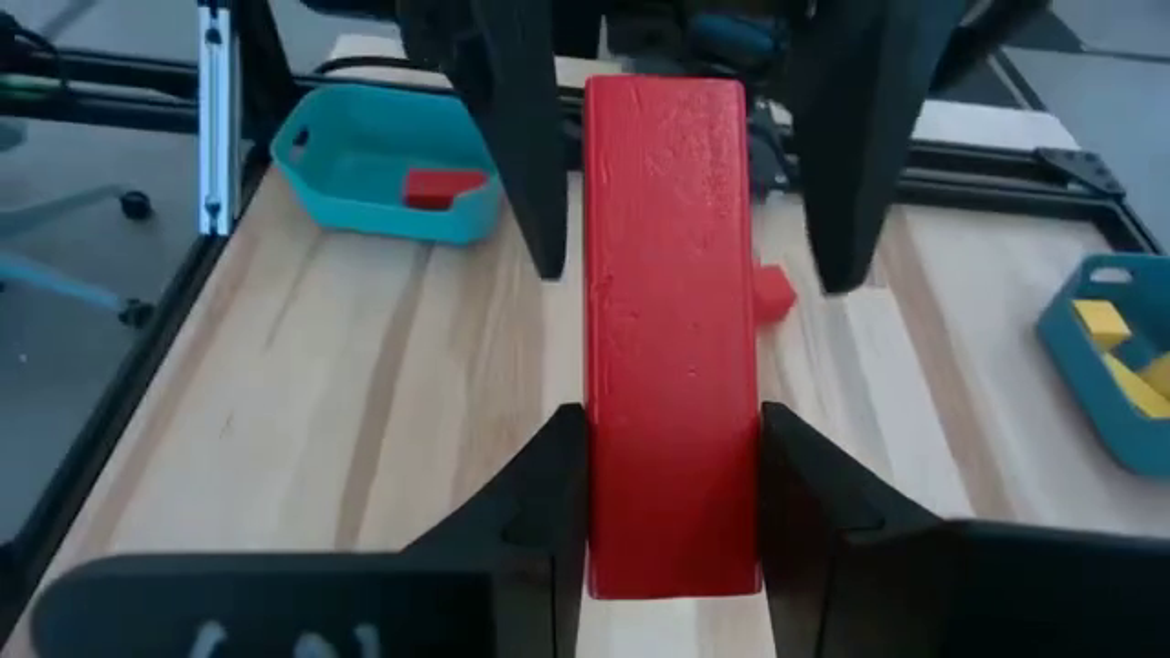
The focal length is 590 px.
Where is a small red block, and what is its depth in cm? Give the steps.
Pixel: (774, 286)
Edge pixels: (773, 266), (776, 321)
Apparent span = sqrt((776 - 773)^2 + (321 - 266)^2) = 55 px
Physical span: about 3.9 cm
Depth = focal length * physical span / apparent span = 590 * 3.9 / 55 = 41.8 cm
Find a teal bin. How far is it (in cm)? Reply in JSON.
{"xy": [362, 134], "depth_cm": 48.4}
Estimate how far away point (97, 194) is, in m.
1.419
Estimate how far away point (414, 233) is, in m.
0.430
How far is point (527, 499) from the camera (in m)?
0.069
